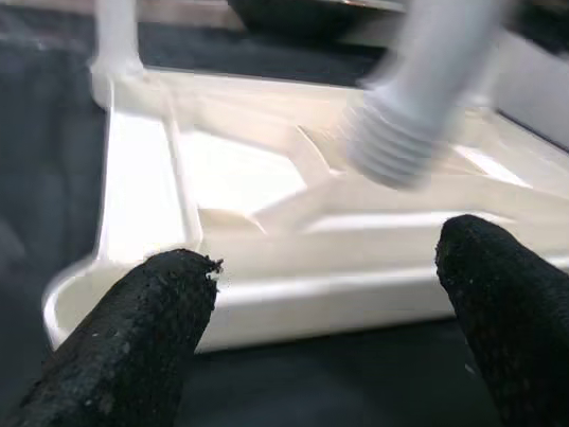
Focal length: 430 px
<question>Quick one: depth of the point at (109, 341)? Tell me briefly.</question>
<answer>Roughly 62mm from the viewpoint.</answer>
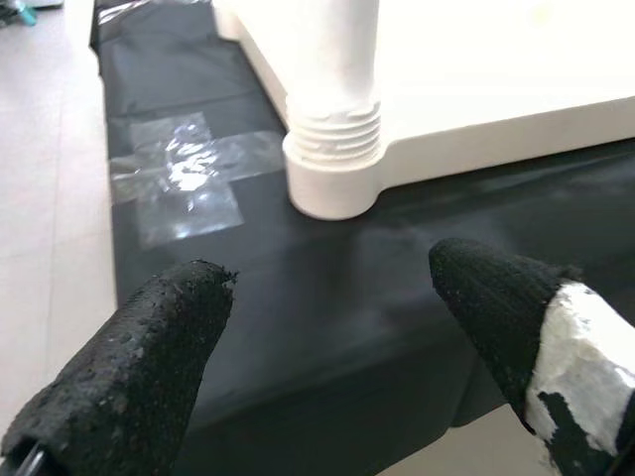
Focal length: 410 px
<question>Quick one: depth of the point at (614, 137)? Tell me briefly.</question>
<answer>Roughly 256mm from the viewpoint.</answer>
